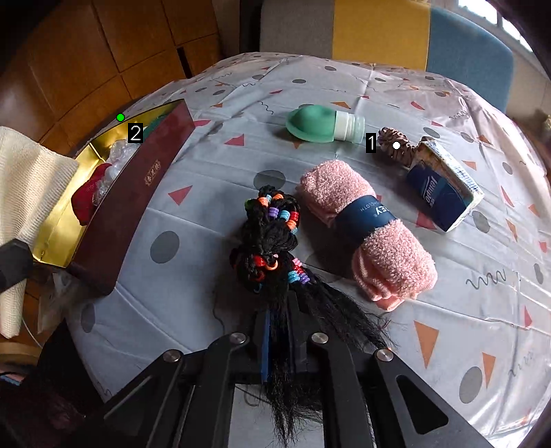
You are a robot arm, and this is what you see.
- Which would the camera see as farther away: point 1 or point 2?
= point 2
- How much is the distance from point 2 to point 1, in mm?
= 806
